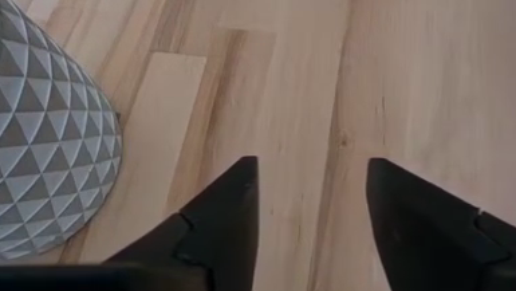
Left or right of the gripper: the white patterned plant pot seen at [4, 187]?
My answer: left.
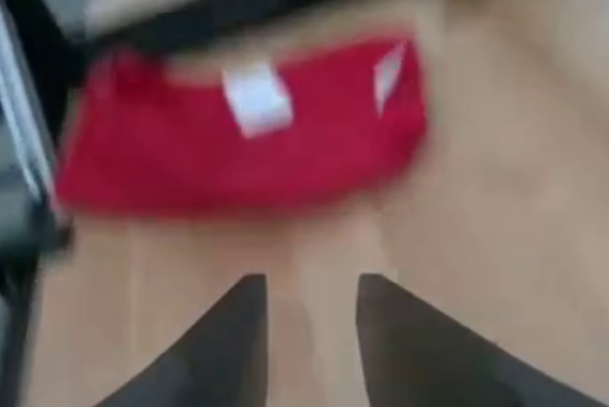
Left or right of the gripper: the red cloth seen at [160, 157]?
My answer: left.
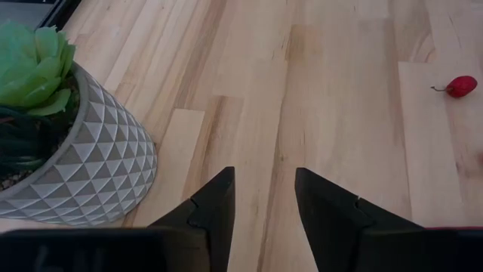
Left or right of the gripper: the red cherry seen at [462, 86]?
My answer: right.
